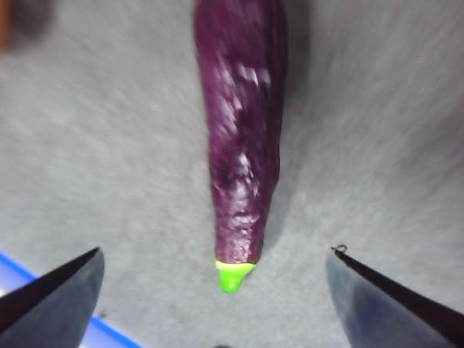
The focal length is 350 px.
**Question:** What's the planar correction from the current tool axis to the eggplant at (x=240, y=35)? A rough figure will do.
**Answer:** Move the gripper 1 centimeter to the right and 8 centimeters up.

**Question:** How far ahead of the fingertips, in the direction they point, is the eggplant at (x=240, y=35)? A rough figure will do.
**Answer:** The eggplant at (x=240, y=35): 4 centimeters.

